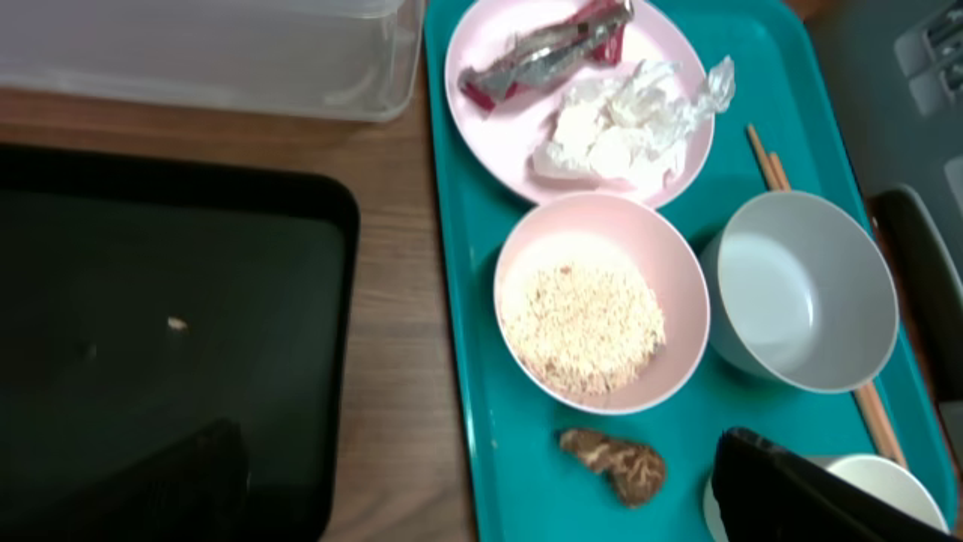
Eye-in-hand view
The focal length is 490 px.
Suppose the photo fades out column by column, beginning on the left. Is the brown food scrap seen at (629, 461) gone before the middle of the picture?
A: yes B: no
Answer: B
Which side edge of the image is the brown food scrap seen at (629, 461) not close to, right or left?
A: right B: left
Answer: B
